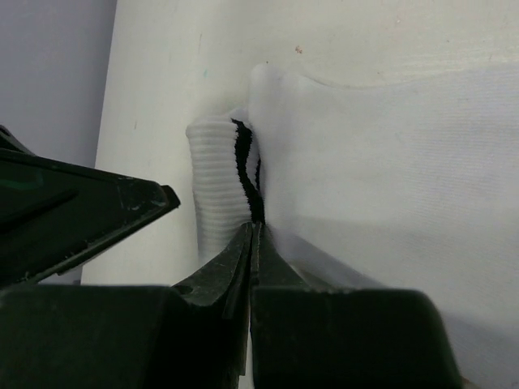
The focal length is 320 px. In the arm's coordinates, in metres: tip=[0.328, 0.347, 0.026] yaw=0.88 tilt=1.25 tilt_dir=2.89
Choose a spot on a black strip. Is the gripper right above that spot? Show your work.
Black strip: at (242, 148)
Where the gripper would land: (274, 233)
Offset right in the picture ≈ 0.001 m
Offset up in the picture ≈ 0.038 m
Picture right, in the arm's axes = (cos(yaw), sin(yaw)) = (cos(0.88), sin(0.88)) = (0.637, 0.771)
Picture up, in the arm's axes = (-sin(yaw), cos(yaw)) = (-0.771, 0.637)
Move = offset right × picture right + offset up × picture up = 0.001 × (0.637, 0.771) + 0.038 × (-0.771, 0.637) = (-0.029, 0.025) m
Goal = tip + move = (0.328, 0.347) + (-0.029, 0.025) = (0.299, 0.372) m
Distance to move = √((-0.029)² + 0.025²) = 0.038 m
Lined up (within 0.02 m)? 0.038 ≥ 0.02, so no
